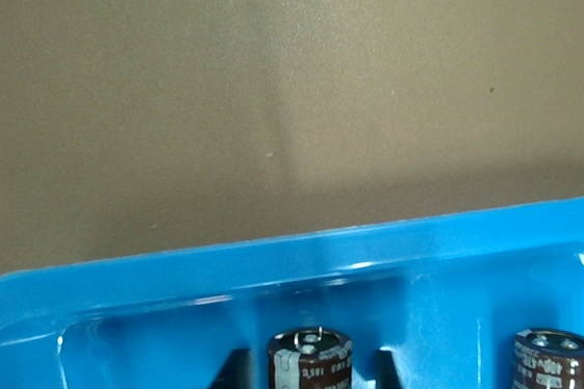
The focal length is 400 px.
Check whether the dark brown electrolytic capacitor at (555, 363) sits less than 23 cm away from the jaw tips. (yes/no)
yes
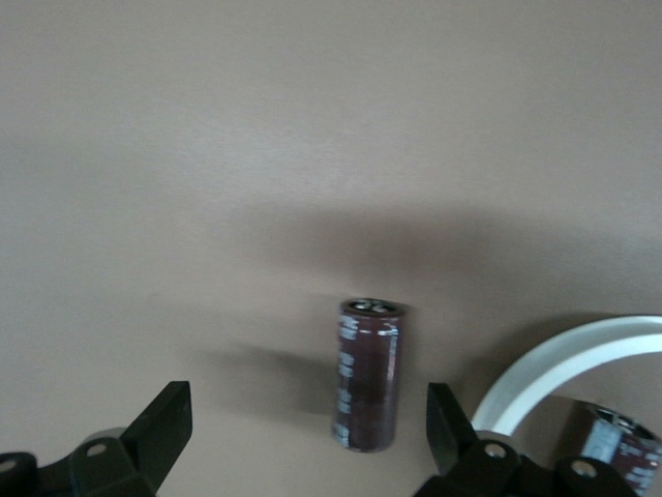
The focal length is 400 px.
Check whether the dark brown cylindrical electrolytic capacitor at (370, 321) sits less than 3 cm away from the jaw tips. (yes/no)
no
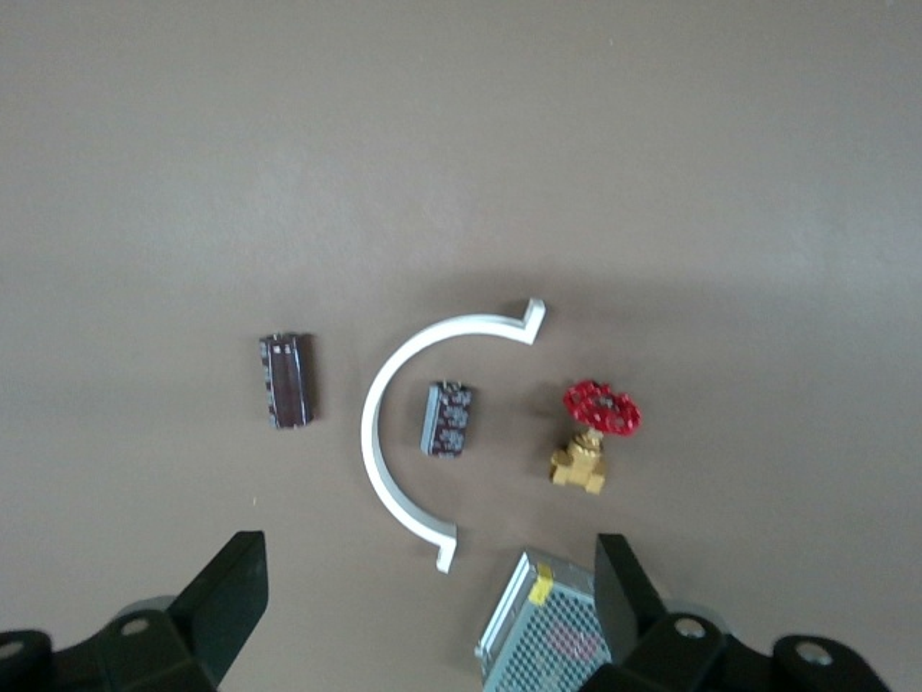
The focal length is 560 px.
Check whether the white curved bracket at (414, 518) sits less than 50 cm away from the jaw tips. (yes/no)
yes
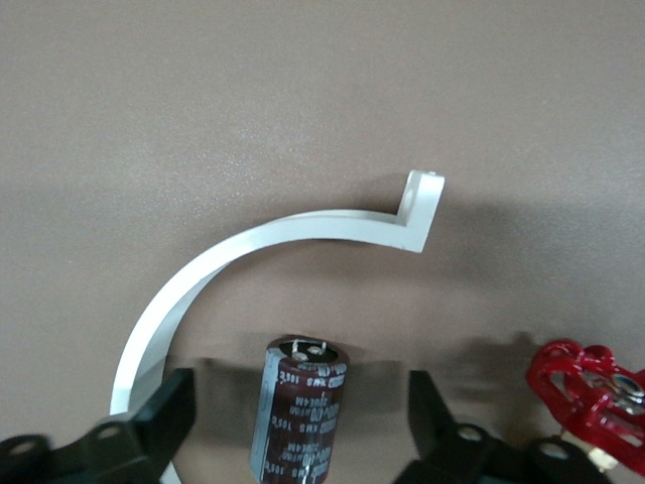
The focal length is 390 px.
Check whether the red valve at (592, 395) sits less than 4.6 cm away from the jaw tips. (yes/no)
no
